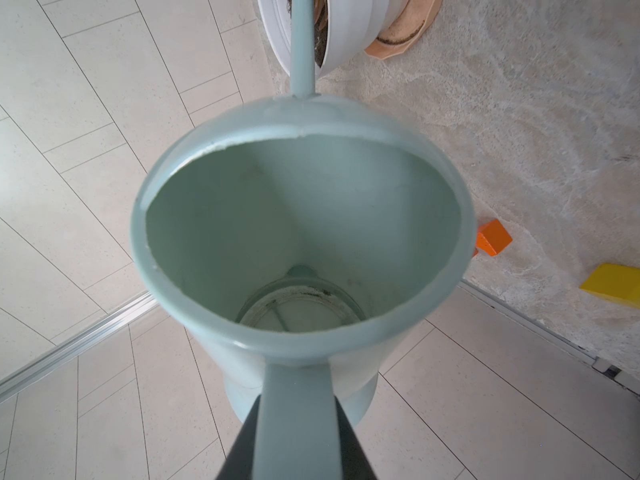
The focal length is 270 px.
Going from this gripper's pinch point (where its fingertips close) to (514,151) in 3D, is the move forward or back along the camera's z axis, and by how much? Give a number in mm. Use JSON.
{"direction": "forward", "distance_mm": 186}

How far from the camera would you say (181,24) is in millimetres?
490

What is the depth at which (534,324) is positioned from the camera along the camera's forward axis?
379 millimetres

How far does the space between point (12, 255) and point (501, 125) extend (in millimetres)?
774

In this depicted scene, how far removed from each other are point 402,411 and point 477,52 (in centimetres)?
39.7

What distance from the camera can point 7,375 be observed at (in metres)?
0.507

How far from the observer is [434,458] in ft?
1.077

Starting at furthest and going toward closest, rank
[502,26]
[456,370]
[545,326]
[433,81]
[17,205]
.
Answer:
1. [17,205]
2. [456,370]
3. [545,326]
4. [433,81]
5. [502,26]

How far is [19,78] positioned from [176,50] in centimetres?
24.4

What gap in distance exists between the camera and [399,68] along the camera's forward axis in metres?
0.333

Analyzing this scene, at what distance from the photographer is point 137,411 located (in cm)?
44.1

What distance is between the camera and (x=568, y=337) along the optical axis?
0.325m

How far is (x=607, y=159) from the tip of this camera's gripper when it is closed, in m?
0.291

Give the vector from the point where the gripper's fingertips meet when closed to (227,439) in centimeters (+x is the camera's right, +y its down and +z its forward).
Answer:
(-13.3, 22.8, 29.1)

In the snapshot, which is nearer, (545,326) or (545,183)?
(545,183)

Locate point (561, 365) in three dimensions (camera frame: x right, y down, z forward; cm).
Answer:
(31.4, 15.5, 36.9)

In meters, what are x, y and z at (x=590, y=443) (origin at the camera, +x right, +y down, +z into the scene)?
(0.302, 0.213, 0.315)

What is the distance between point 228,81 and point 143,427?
2.091 ft

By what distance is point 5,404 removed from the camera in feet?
1.631

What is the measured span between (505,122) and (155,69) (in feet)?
1.844

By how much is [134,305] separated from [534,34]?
2.512 feet

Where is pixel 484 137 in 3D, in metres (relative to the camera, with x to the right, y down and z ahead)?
(0.167, -0.098, 0.294)

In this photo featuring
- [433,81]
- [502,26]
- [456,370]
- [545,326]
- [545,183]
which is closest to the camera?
[502,26]

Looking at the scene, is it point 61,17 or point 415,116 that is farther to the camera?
point 61,17

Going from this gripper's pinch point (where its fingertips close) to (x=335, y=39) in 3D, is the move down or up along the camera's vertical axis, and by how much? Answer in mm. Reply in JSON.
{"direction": "up", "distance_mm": 213}

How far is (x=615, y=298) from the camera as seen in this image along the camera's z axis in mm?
236

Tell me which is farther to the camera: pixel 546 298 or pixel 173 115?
pixel 173 115
